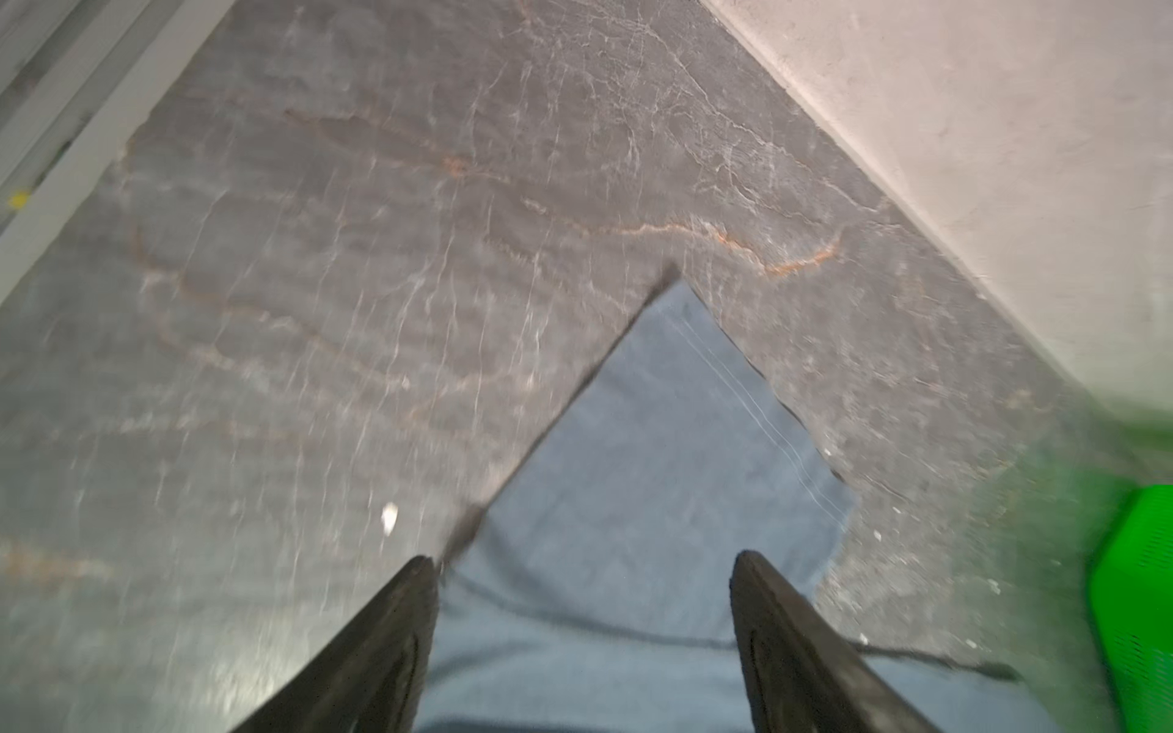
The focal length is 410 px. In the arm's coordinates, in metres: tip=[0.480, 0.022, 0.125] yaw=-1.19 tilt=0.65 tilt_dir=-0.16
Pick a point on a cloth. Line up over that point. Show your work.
Cloth: pixel (678, 471)
Where the gripper would land: (496, 480)
Error right in the picture: about 0.105 m
Error up in the picture: about -0.005 m, after correcting for the viewing angle (in raw pixels, the point is above the landing spot)
Picture right, in the arm's axes = (cos(yaw), sin(yaw)) = (cos(-1.19), sin(-1.19)) = (0.372, -0.928)
Picture up, in the arm's axes = (-sin(yaw), cos(yaw)) = (0.928, 0.372)
Move = error right * picture right + error up * picture up = 0.105 * (0.372, -0.928) + (-0.005) * (0.928, 0.372) = (0.034, -0.099) m
Goal = tip + move = (0.480, 0.022) + (0.034, -0.099) = (0.514, -0.077) m
Length of the move = sqrt(0.034^2 + (-0.099)^2) = 0.105 m
Lined up already (within 0.02 m)? 0.105 >= 0.02, so no
